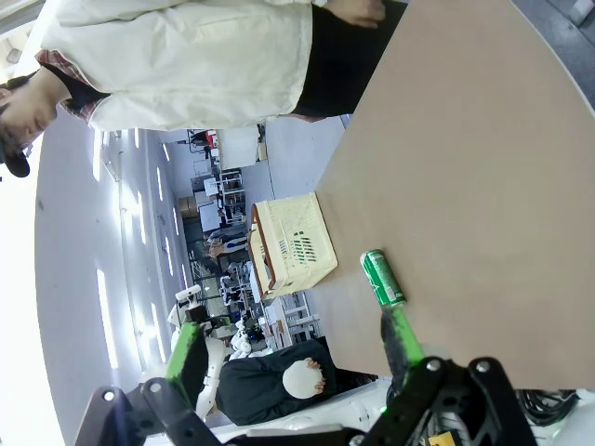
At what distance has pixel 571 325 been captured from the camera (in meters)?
0.286

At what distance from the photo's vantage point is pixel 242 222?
517.3cm

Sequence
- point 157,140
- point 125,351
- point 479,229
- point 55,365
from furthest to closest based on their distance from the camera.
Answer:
point 157,140 → point 125,351 → point 55,365 → point 479,229

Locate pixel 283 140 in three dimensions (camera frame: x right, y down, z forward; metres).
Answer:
(-0.166, -1.066, 3.787)

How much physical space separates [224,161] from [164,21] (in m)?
4.281

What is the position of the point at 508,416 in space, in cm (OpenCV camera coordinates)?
(6.1, 5.4, 7.3)

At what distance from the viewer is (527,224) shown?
0.340 metres

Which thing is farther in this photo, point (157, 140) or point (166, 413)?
point (157, 140)

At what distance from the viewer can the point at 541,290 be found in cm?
33.0

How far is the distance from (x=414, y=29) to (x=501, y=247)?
360 mm

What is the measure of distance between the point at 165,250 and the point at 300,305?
219.7 centimetres

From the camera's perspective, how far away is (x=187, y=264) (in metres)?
4.840

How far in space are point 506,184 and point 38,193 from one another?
3.063 meters

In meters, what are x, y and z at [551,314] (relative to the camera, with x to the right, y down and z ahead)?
(0.312, 0.101, 0.316)

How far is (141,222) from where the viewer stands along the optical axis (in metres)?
4.533

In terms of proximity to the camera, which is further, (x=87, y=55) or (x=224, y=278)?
(x=224, y=278)

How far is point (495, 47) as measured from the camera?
0.312m

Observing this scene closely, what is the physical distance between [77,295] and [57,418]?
1258 mm

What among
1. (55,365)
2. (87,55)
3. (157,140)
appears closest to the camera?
(87,55)

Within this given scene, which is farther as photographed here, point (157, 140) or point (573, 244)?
point (157, 140)

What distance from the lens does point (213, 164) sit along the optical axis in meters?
5.167

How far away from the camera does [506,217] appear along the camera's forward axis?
37.3 centimetres

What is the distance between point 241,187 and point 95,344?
334.5 cm
